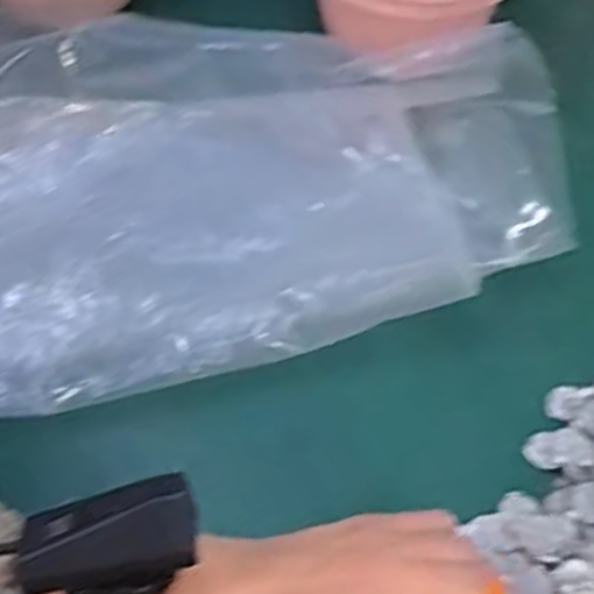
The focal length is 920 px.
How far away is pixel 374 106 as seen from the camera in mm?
552

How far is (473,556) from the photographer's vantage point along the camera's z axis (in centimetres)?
38.9

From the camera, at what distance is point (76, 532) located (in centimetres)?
36.3

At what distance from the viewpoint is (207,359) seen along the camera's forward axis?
487 mm

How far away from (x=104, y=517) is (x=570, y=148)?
15.24 inches

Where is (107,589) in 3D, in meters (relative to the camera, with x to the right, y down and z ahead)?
(-0.073, 0.113, 0.365)

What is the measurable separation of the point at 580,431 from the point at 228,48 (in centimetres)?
29.3

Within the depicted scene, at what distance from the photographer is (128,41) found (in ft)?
1.79

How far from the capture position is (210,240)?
547 mm

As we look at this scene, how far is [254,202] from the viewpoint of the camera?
0.56 metres

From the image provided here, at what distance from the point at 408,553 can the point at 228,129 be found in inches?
11.84

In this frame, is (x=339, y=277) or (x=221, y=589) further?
(x=339, y=277)

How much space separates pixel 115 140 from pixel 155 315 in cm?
13.6

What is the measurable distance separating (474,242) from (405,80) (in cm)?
10.6

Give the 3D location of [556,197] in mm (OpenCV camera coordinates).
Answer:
(162, -62, 569)

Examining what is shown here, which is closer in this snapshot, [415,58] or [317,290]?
[317,290]

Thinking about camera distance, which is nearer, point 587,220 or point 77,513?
point 77,513

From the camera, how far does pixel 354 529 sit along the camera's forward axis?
41.0 centimetres

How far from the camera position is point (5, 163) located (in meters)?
0.56

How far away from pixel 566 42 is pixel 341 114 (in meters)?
0.20

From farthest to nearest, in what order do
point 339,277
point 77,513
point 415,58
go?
point 415,58, point 339,277, point 77,513

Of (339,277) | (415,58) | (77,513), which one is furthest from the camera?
(415,58)

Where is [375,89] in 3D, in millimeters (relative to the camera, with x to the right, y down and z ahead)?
(47, -125, 545)
